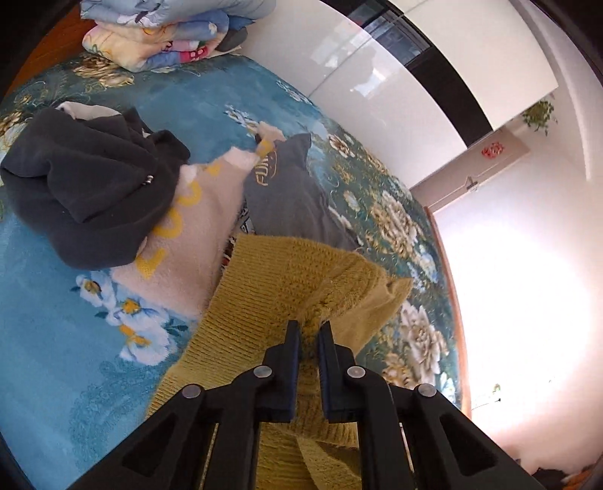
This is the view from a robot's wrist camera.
Input: For my depth test, please say which of the spot at pixel (383, 79) and the spot at pixel (389, 113) is the farther object.
Output: the spot at pixel (389, 113)
Input: For my depth test, please say which of the spot at pixel (144, 180) and the spot at pixel (421, 263) is the farther object.
Output: the spot at pixel (421, 263)
Input: For my depth test, please say which of the spot at pixel (429, 230) and the spot at pixel (464, 177) is the farther object.
Output: the spot at pixel (464, 177)
Input: Estimate depth: the spot at pixel (367, 153). A rough figure will do. Say it as you would aloud.
Output: one hundred eleven centimetres
Input: Measure the straight-line distance from the spot at pixel (144, 180) to the spot at pixel (389, 113). A rough figure will do. Say it as you would aloud.
Output: one hundred forty-nine centimetres
